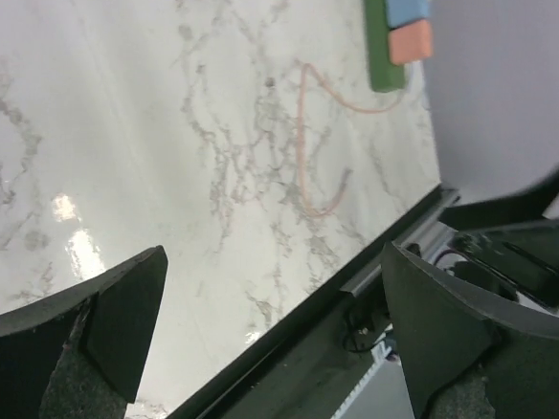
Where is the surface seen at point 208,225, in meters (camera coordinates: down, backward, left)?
(0.014, -0.321, 0.061)

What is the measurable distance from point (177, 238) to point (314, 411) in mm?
261

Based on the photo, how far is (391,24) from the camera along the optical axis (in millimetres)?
465

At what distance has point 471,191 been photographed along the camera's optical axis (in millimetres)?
711

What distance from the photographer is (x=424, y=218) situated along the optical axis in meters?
0.627

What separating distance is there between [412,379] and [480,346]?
0.150 feet

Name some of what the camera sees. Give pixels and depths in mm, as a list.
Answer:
- blue plug (408, 6): 449 mm
- orange plug (412, 43): 457 mm

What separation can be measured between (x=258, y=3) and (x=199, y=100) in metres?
0.127

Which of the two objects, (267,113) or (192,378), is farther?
(267,113)

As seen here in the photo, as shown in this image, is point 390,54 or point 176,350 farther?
point 390,54

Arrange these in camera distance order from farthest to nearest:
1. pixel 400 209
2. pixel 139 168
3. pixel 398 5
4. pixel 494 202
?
pixel 400 209 → pixel 398 5 → pixel 494 202 → pixel 139 168

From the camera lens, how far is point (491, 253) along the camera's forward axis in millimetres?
274

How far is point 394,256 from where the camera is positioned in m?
0.133

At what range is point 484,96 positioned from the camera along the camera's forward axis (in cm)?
63.3

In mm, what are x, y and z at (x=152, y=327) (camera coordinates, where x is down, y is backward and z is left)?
(42, -133, 45)

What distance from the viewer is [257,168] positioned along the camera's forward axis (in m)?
0.360

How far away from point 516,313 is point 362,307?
1.335 ft

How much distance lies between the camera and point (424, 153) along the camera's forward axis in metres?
0.617
